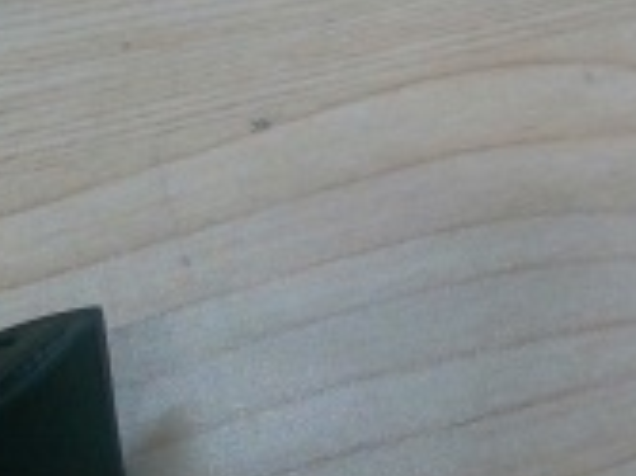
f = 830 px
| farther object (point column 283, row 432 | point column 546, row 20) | Point column 546, row 20. |
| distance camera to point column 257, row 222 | 12 centimeters. |
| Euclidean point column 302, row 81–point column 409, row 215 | 3 centimeters. |
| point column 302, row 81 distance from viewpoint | 13 centimeters. |
